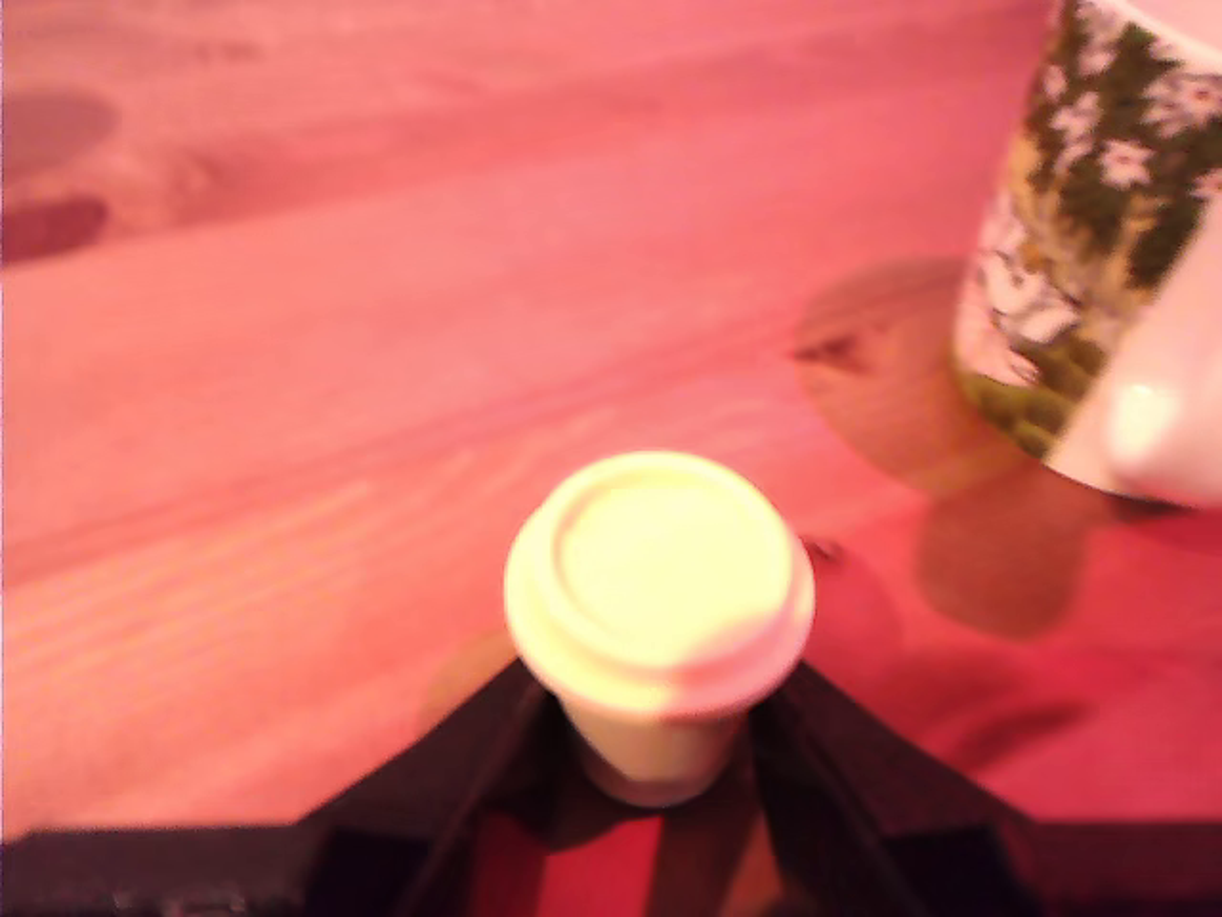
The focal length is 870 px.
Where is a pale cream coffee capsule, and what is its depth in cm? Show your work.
Position in the image: (659, 595)
Edge pixels: (546, 685), (798, 540)
Size in the image = √((798 − 546)² + (685 − 540)²) = 291 px
True size ≈ 3.3 cm
Depth = focal length × true size ÷ size in the image = 870 × 3.3 ÷ 291 = 9.9 cm
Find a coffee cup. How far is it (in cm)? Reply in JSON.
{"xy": [1079, 251], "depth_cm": 14.4}
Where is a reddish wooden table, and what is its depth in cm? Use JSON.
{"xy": [287, 383], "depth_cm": 17.8}
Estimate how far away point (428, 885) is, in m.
0.076
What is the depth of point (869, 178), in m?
0.243
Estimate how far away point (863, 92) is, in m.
0.277
